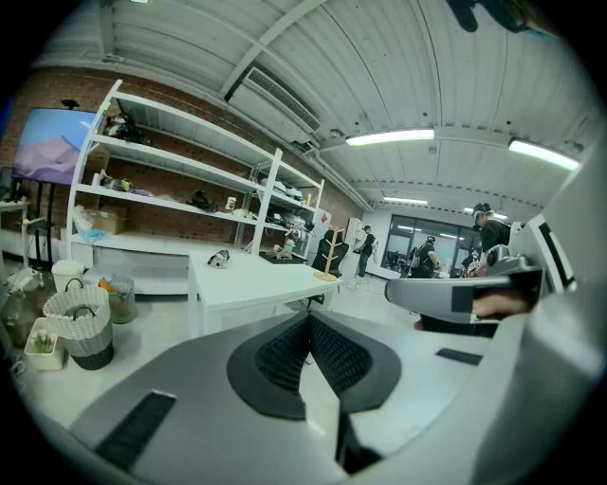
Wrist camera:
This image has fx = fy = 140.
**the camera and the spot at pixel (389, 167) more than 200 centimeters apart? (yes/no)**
yes

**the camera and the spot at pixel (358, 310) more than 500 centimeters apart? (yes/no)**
no

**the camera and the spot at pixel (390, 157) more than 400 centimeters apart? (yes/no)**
no

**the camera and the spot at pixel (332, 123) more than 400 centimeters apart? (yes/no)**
no

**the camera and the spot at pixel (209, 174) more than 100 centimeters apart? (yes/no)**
yes

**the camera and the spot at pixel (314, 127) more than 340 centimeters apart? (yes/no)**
no

